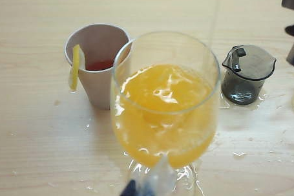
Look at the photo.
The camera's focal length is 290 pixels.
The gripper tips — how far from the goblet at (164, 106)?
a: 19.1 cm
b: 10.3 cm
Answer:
b
